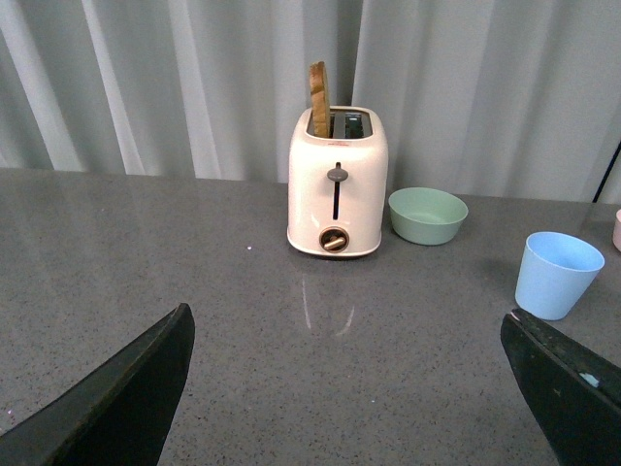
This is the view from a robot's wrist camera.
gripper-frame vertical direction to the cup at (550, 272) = down
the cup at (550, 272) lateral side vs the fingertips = right
